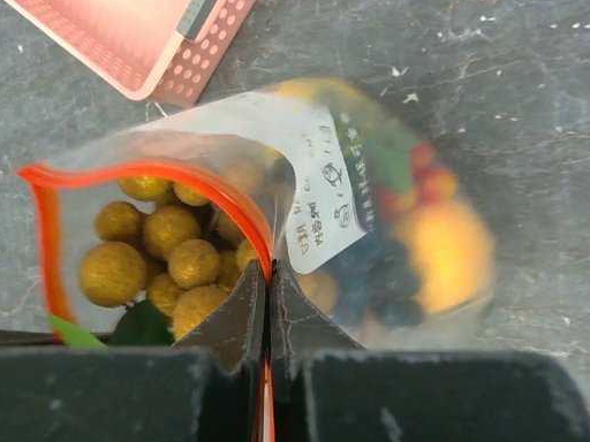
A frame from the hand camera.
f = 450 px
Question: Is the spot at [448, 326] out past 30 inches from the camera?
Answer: No.

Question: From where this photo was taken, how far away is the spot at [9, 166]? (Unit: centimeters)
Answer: 51.5 centimeters.

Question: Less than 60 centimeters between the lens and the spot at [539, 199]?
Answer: Yes.

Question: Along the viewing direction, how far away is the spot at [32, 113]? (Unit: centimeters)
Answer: 49.9 centimeters.

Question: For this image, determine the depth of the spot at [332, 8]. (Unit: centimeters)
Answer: 37.7 centimeters.

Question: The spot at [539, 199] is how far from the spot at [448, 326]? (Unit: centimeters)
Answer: 11.3 centimeters.

